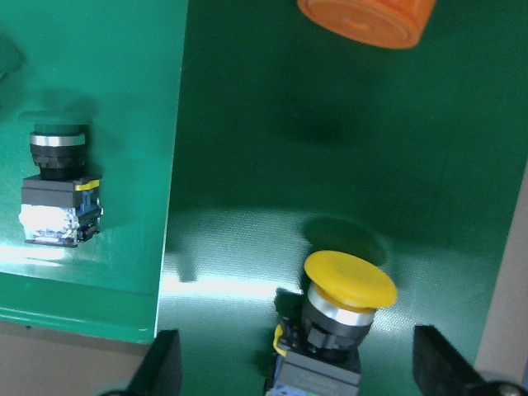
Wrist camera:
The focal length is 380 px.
[request] To slide the orange cylinder seen at (388, 24) toward the centre of the photo, which side of it should I push, right or left?
[reply] Right.
[request] If a waterline drawn on the image rose steadily from its bottom edge, which of the yellow button seen at (351, 280) or the orange cylinder seen at (388, 24) would it reach first?
[reply] The yellow button.
